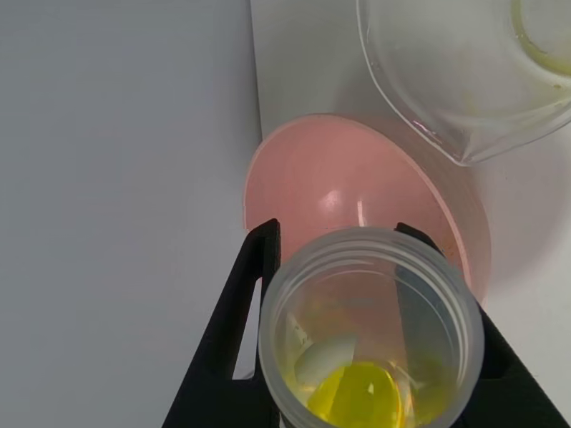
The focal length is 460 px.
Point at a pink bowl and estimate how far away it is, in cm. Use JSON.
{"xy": [335, 177], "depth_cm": 28.6}
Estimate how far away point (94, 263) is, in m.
0.292
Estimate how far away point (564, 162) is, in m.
0.218
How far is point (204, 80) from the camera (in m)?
0.307
